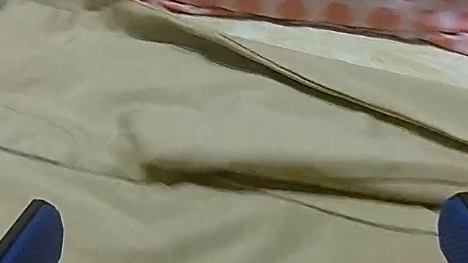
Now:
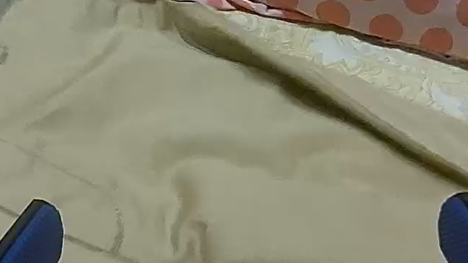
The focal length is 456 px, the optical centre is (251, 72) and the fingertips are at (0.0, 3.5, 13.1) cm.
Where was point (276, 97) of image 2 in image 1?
[200, 62]
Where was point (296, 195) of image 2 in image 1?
[224, 127]
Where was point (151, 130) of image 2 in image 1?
[105, 90]
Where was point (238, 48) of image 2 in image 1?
[167, 31]
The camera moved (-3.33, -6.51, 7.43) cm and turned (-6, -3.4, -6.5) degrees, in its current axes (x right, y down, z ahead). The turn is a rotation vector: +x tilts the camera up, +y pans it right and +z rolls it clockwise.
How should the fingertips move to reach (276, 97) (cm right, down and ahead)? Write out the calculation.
In image 1: (200, 62)
Lens distortion: small
Corrected for the turn = (200, 62) rotated by (6, 3.4, 6.5) degrees = (231, 10)
Shift in y = 10 - 97 = -87 px
Pixels from centre = 10 - 72 = -62 px
Depth = (focal length * move down - pixels from centre * move ahead) / shift = (456 * (-6.51) - (-62) * 7.43) / (-87) = (-2968.56 - (-460.66)) / (-87) = -2507.9 / (-87) = 28.8 cm
Right of the camera = (x - centre x) * depth / focal length = (276 - 251) * 28.8 / 456 = 1.6 cm
Down from the camera = (y - centre y) * depth / focal length = (97 - 72) * 28.8 / 456 = 1.6 cm
Offset = (right, down, depth) - fingertips = (1.6, 1.6, 28.8) - (0.0, 3.5, 13.1) = (1.6, -1.9, 15.7) cm
Between the fingers? no
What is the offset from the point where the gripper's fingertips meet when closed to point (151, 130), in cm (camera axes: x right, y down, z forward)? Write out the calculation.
In image 1: (105, 90)
Lens distortion: small
Corrected for the turn = (105, 90) rotated by (6, 3.4, 6.5) degrees = (135, 27)
Shift in y = 27 - 130 = -103 px
Pixels from centre = 27 - 72 = -45 px
Depth = (focal length * move down - pixels from centre * move ahead) / shift = (456 * (-6.51) - (-45) * 7.43) / (-103) = (-2968.56 - (-334.35)) / (-103) = -2634.21 / (-103) = 25.6 cm
Right of the camera = (x - centre x) * depth / focal length = (151 - 251) * 25.6 / 456 = -5.6 cm
Down from the camera = (y - centre y) * depth / focal length = (130 - 72) * 25.6 / 456 = 3.3 cm
Offset = (right, down, depth) - fingertips = (-5.6, 3.3, 25.6) - (0.0, 3.5, 13.1) = (-5.6, -0.2, 12.5) cm
Between the fingers? no
